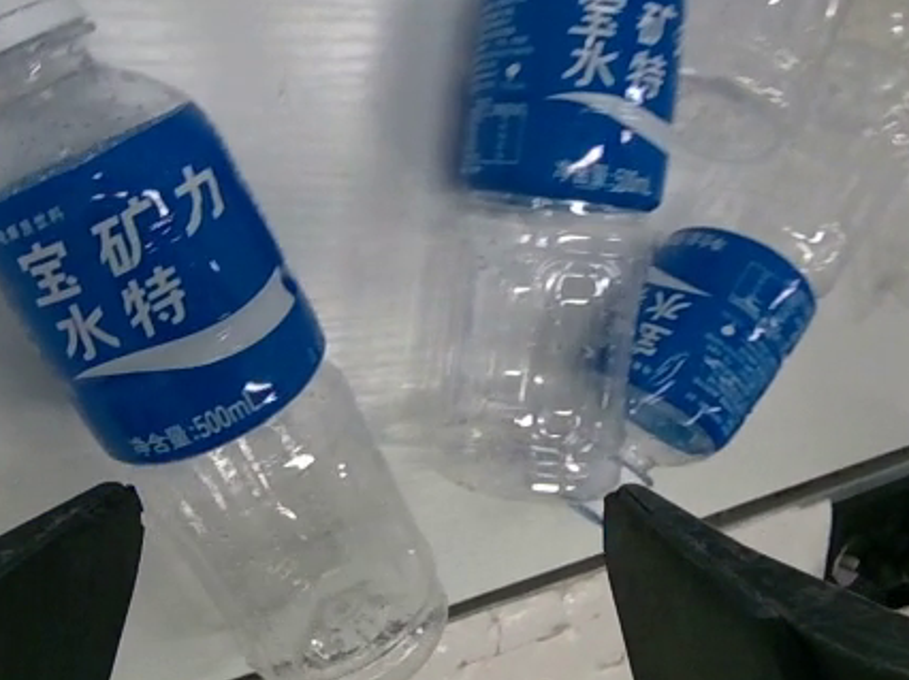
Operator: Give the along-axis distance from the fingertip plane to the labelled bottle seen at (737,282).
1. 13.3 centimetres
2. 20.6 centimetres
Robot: 1
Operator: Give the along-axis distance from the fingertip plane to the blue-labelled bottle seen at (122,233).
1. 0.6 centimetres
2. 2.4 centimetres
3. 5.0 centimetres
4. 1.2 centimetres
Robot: 3
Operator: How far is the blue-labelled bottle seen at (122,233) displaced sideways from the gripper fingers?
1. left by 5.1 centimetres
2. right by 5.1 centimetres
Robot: 1
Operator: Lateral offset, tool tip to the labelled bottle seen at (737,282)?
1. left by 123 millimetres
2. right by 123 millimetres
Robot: 2
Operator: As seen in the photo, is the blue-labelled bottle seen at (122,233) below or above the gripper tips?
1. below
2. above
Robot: 2
